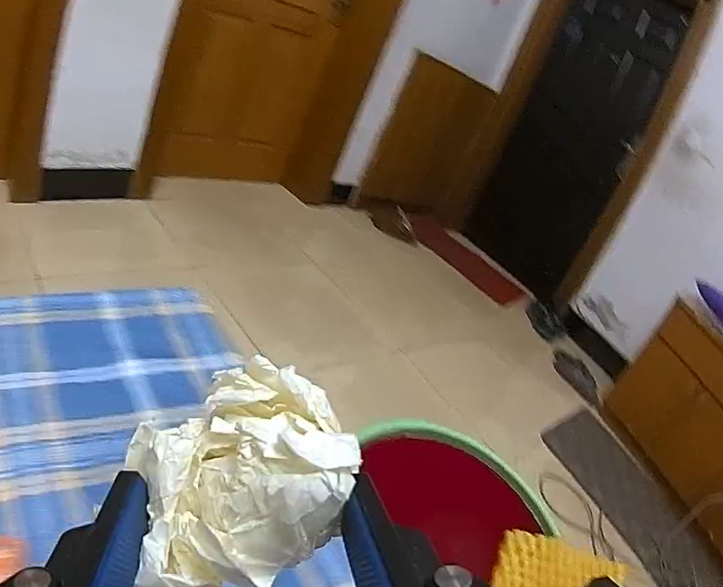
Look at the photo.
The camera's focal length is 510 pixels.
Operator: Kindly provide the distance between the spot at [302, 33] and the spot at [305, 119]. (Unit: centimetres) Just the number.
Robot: 44.2
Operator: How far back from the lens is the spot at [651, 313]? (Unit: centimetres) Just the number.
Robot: 217.8
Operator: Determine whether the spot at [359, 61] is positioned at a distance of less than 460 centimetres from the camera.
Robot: Yes.
